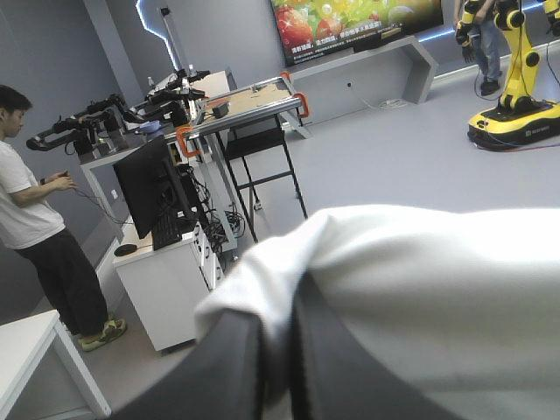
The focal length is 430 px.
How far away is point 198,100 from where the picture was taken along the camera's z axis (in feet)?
8.70

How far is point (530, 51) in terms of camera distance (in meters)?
3.16

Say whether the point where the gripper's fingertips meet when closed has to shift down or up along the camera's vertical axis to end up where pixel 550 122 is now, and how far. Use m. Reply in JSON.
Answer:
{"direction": "up", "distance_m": 0.508}

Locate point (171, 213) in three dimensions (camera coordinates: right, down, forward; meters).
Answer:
(-0.515, 0.122, 2.125)

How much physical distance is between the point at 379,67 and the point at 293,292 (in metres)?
5.07

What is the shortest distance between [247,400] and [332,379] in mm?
14

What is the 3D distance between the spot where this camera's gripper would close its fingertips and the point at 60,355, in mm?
1960

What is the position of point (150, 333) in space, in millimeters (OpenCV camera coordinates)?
(-628, 727, 2170)

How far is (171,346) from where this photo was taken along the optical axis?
7.291ft

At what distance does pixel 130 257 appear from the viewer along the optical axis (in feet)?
6.56

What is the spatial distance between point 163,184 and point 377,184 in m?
1.77

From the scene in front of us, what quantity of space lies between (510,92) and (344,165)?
1.38 meters

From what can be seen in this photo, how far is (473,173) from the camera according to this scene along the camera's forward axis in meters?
3.02

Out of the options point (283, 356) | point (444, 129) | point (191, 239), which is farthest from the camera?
point (444, 129)

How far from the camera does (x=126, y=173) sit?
5.905 feet

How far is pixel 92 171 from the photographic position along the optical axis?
2492 mm

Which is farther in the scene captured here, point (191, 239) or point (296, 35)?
point (296, 35)

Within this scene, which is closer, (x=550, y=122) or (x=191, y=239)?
(x=191, y=239)

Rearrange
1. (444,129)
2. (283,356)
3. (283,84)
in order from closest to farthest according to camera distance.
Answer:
(283,356), (283,84), (444,129)

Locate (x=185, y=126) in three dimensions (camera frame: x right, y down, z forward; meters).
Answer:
(-0.508, -0.343, 2.396)

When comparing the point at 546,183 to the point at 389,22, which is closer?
the point at 546,183

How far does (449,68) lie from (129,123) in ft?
12.47

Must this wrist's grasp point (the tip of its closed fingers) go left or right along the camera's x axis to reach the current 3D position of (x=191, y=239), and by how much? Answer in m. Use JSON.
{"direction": "left", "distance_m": 0.399}

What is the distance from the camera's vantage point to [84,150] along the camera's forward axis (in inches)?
101.19

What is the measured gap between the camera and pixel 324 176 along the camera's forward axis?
12.115 ft

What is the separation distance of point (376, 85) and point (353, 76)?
29.5 cm

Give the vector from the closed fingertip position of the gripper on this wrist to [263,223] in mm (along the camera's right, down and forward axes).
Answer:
(-100, 232, 3096)
